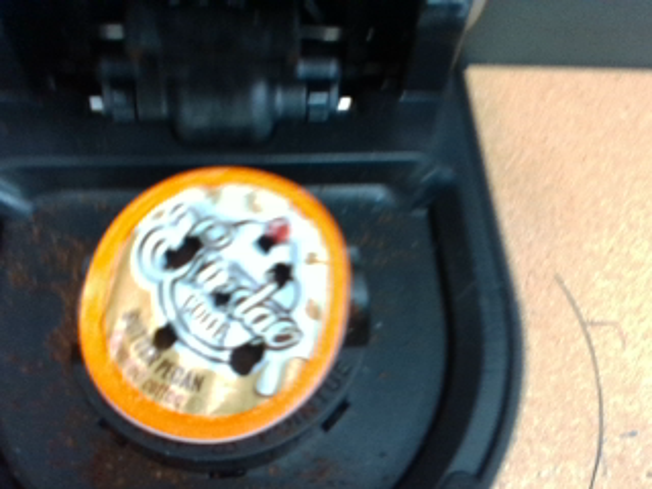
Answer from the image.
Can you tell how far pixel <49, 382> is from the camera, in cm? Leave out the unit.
12.0
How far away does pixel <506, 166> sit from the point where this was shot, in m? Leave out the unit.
0.488
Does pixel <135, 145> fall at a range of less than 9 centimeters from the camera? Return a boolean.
false
